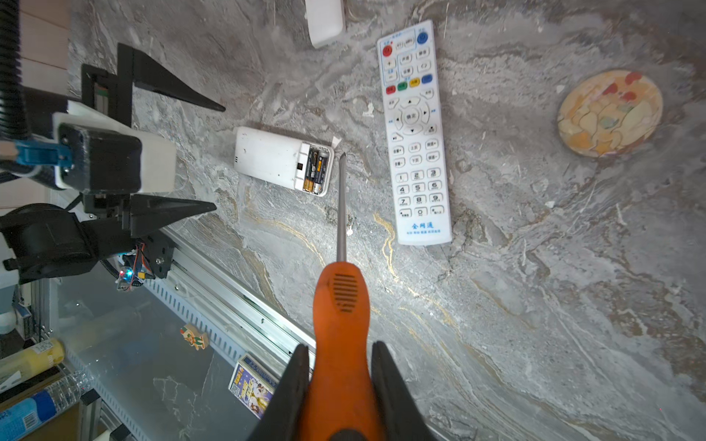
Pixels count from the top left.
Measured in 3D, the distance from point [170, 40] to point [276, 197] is 10.4 inches.
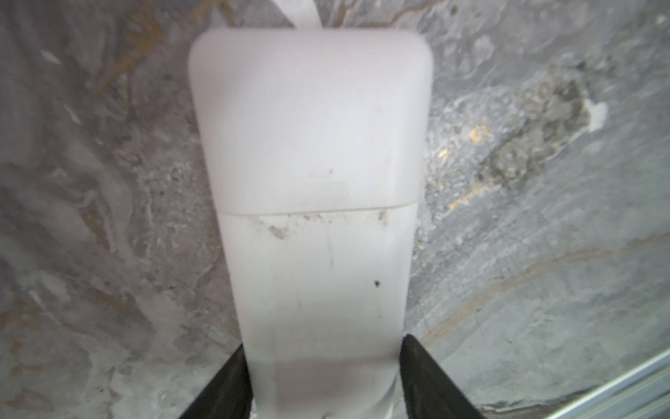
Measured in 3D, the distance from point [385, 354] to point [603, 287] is 4.1 inches.
